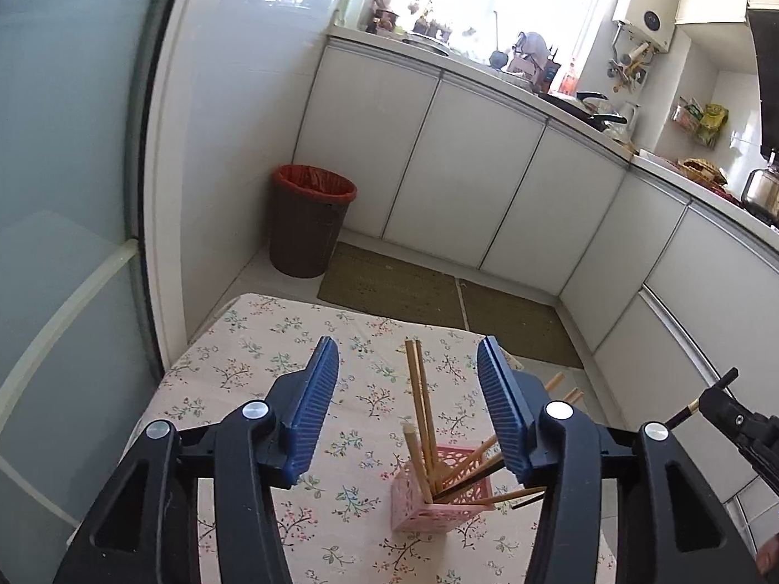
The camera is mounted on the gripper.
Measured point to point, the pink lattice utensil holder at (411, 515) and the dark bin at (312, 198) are 32 inches apart.
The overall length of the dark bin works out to 15 inches.
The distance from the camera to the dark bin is 36 inches.
